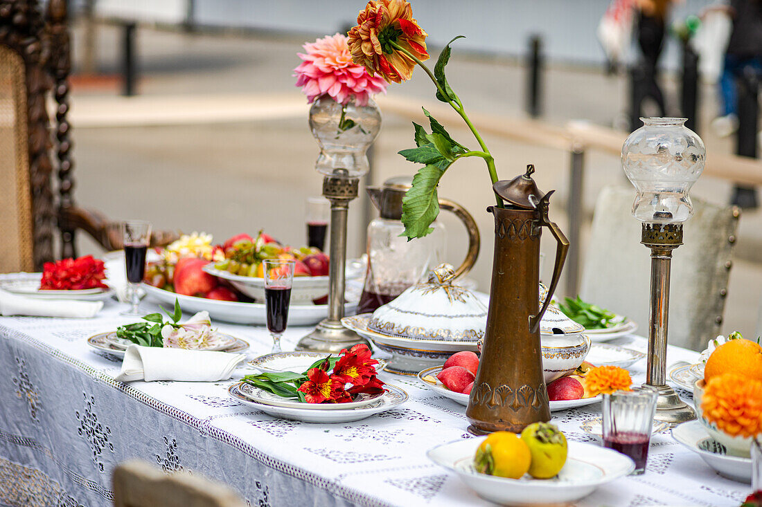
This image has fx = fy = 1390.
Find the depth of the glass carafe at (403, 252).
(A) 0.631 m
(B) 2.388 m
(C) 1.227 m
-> (B) 2.388 m
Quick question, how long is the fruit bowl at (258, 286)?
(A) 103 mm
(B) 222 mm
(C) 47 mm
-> (B) 222 mm
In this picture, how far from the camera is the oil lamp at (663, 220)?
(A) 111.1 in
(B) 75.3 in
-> (B) 75.3 in
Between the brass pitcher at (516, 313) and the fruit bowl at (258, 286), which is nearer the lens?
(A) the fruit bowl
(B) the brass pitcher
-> (B) the brass pitcher
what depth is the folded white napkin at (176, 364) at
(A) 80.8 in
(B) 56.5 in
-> (A) 80.8 in
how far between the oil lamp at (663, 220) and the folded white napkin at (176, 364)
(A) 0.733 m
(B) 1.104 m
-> (A) 0.733 m
